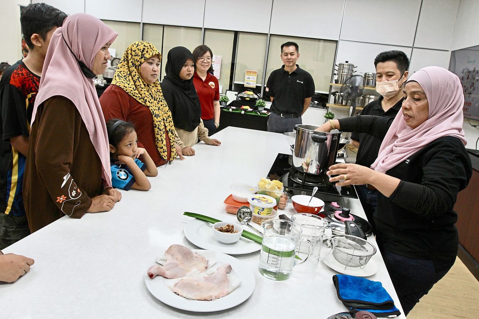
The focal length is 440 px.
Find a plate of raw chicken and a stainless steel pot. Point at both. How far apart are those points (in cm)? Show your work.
Plate of raw chicken: pixel (199, 280), depth ~ 112.5 cm
Stainless steel pot: pixel (315, 149), depth ~ 176.8 cm
Difference in the image plane ~ 53.0 cm
Depth difference = 176.8 - 112.5 = 64.3 cm
Distance = sqrt(difference in the image plane**2 + depth difference**2) = sqrt(53.0**2 + 64.3**2) = 83.3 cm
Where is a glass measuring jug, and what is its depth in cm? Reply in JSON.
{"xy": [280, 249], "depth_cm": 119.8}
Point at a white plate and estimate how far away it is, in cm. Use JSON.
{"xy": [205, 305], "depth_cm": 105.4}
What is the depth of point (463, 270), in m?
3.00
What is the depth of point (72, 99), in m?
1.44
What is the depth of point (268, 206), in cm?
149.4
